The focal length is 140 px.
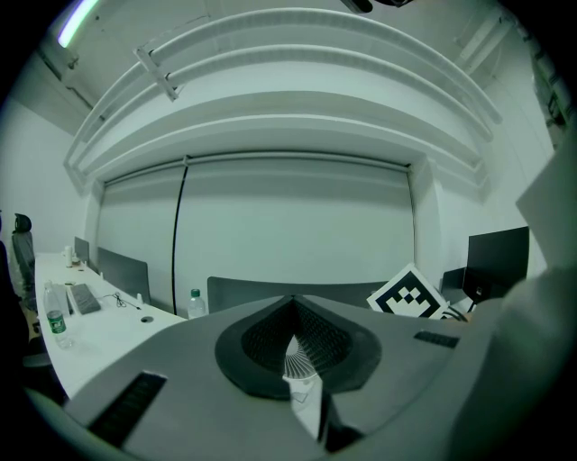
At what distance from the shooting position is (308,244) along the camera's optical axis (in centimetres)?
79.7

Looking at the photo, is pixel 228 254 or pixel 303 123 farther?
pixel 228 254

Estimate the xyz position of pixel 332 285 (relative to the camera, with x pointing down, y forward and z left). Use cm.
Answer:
(22.9, 51.1, -17.1)

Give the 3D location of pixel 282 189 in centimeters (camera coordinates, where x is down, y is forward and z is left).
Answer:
(-25.3, 84.3, 4.5)

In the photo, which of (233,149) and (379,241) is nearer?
(379,241)

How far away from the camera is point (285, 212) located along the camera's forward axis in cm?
82.4

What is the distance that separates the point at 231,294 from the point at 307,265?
1.477 feet

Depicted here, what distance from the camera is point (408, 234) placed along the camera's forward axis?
2.566 feet

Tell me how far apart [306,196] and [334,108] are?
2.039 ft

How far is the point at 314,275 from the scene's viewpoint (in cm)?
77.5

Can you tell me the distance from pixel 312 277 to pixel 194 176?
3.657 ft

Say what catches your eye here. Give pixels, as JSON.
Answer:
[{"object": "ceiling strip light", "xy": [76, 22]}]

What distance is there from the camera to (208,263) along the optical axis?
0.805 m

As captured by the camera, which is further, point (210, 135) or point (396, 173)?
point (396, 173)

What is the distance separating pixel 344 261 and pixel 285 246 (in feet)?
1.220

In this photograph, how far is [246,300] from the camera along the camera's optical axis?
19.70 inches

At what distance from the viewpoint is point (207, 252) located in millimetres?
814

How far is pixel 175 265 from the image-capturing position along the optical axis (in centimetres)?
81.2
